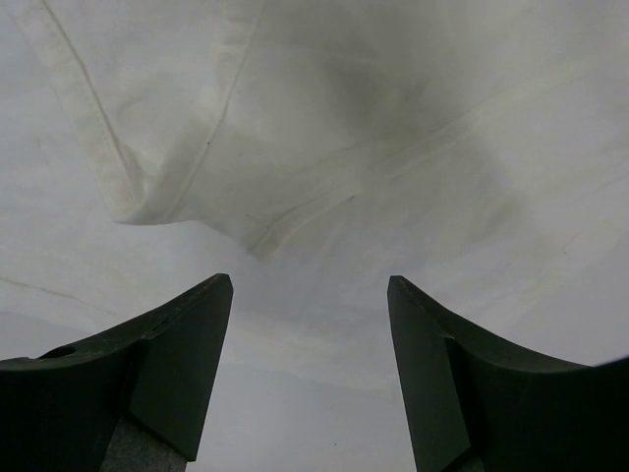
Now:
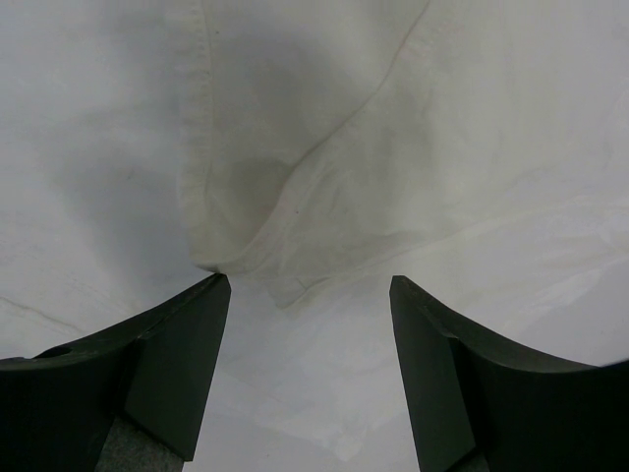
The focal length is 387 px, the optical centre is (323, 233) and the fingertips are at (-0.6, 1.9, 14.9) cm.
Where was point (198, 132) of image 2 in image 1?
[71, 77]
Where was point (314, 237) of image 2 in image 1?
[240, 168]
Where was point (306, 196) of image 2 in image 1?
[215, 121]
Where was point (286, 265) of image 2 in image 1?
[217, 203]
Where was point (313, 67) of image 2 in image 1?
out of view
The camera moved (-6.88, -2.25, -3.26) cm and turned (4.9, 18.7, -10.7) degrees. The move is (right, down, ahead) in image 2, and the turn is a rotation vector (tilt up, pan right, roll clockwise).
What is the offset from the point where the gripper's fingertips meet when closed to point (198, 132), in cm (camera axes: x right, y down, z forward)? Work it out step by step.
Same point in image 1: (71, 77)
Lens distortion: small
Corrected for the turn = (71, 77) rotated by (-4.9, -18.7, 10.7) degrees = (-102, 2)
Shift in x = -102 - 198 = -300 px
Pixels from centre = -102 - 323 = -425 px
Depth = (focal length * move right - pixels from centre * move ahead) / shift = (387 * (-6.88) - (-425) * (-3.26)) / (-300) = (-2662.56 - 1385.5) / (-300) = -4048.06 / (-300) = 13.5 cm
Right of the camera = (x - centre x) * depth / focal length = (198 - 323) * 13.5 / 387 = -4.4 cm
Down from the camera = (y - centre y) * depth / focal length = (132 - 233) * 13.5 / 387 = -3.5 cm
From the fingertips = (right, down, depth) - fingertips = (-4.4, -3.5, 13.5) - (-0.6, 1.9, 14.9) = (-3.8, -5.4, -1.4) cm
Between the fingers? no
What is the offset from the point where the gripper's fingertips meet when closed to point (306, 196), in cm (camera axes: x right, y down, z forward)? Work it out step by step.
Same point in image 1: (215, 121)
Lens distortion: small
Corrected for the turn = (215, 121) rotated by (-4.9, -18.7, 10.7) degrees = (89, 109)
Shift in x = 89 - 306 = -217 px
Pixels from centre = 89 - 323 = -234 px
Depth = (focal length * move right - pixels from centre * move ahead) / shift = (387 * (-6.88) - (-234) * (-3.26)) / (-217) = (-2662.56 - 762.84) / (-217) = -3425.4 / (-217) = 15.8 cm
Right of the camera = (x - centre x) * depth / focal length = (306 - 323) * 15.8 / 387 = -0.7 cm
Down from the camera = (y - centre y) * depth / focal length = (196 - 233) * 15.8 / 387 = -1.5 cm
From the fingertips = (right, down, depth) - fingertips = (-0.7, -1.5, 15.8) - (-0.6, 1.9, 14.9) = (-0.1, -3.4, 0.9) cm
Between the fingers? no
